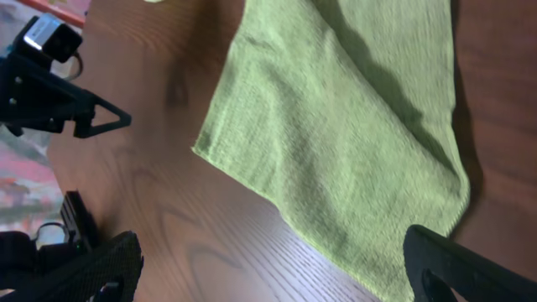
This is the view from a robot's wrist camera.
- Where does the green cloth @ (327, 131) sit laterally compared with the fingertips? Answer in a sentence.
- The left-right offset of the green cloth with respect to the end effector is 5.7 cm right.
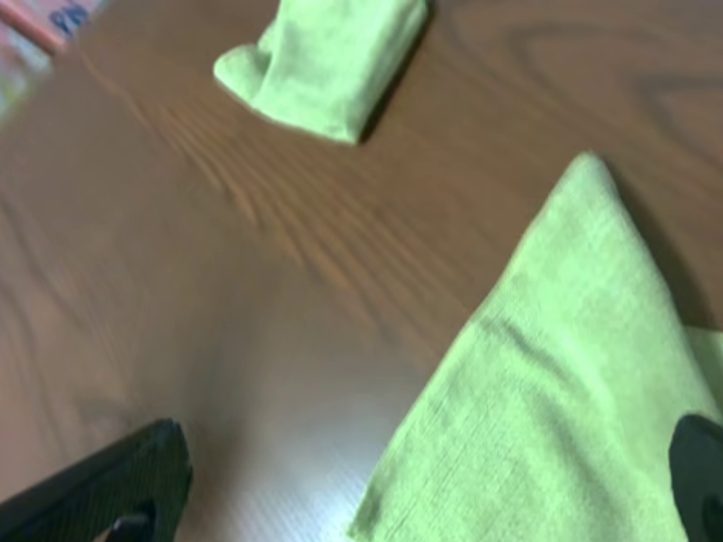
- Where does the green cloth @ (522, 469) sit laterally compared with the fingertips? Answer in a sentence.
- The left-right offset of the green cloth @ (522, 469) with respect to the end effector is 5.8 cm right.
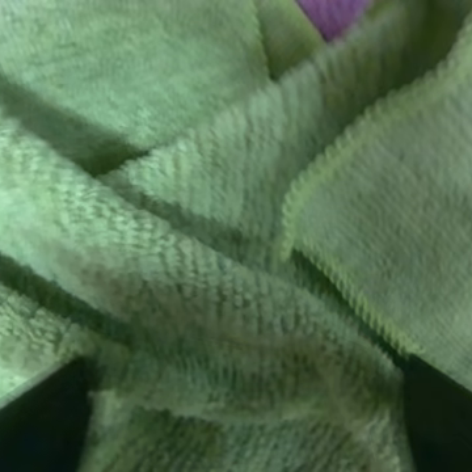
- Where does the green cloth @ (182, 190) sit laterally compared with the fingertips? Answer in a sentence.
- The left-right offset of the green cloth with respect to the end effector is 1.2 cm left.
